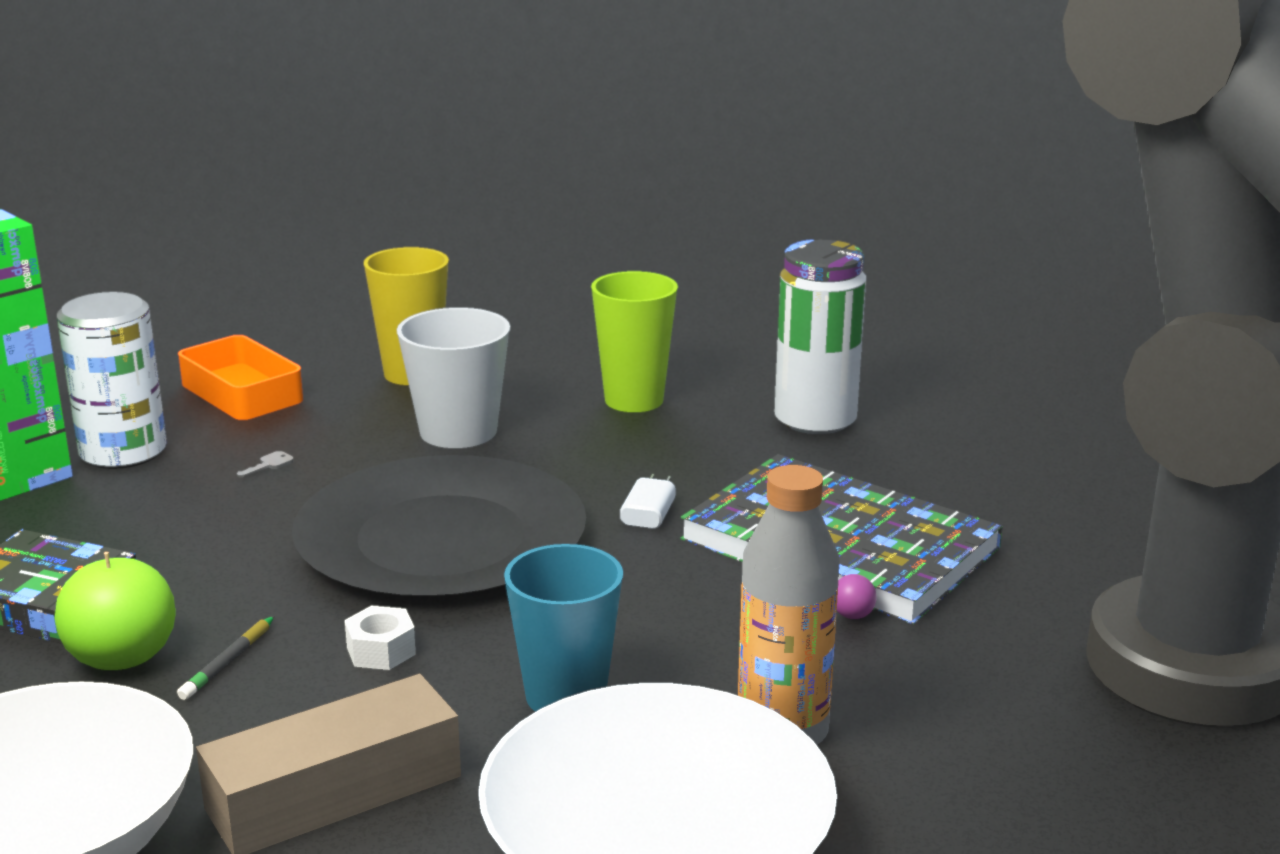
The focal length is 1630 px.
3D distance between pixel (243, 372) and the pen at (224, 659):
0.46 metres.
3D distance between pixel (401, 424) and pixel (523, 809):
0.52 metres.
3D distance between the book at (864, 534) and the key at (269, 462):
0.46 metres.
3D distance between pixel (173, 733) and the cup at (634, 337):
0.56 metres.
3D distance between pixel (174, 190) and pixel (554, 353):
0.67 metres.
